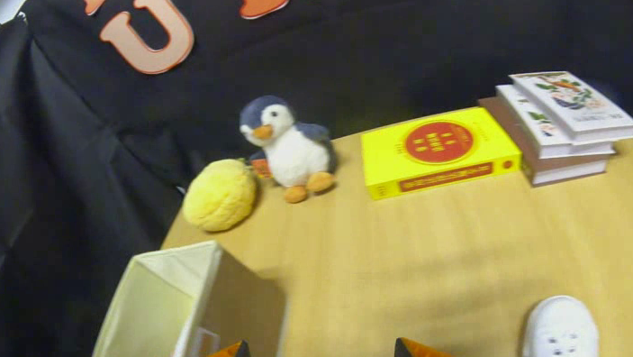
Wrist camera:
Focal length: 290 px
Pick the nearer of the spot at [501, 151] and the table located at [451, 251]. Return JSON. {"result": "table located at [451, 251]"}
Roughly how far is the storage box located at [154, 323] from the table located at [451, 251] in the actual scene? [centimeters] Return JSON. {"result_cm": 46.2}
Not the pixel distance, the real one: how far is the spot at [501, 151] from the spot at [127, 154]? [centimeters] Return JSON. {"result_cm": 112.7}
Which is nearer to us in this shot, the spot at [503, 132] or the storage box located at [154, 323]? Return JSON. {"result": "storage box located at [154, 323]"}
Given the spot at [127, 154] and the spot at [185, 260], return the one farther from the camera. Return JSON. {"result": "spot at [127, 154]"}
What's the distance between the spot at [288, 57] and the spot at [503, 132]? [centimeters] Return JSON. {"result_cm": 52.2}
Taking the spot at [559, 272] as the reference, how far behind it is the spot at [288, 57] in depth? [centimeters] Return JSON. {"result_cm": 41.9}
